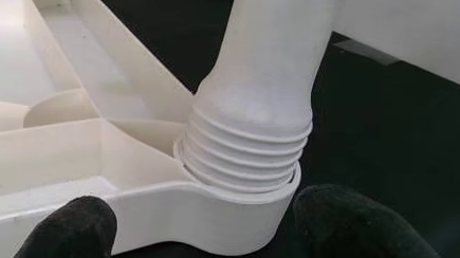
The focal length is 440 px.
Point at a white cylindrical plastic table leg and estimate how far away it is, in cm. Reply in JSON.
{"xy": [241, 144], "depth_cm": 18.4}
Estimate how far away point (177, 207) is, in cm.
18.9
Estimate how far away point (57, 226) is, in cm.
8.1
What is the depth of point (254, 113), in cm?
17.7
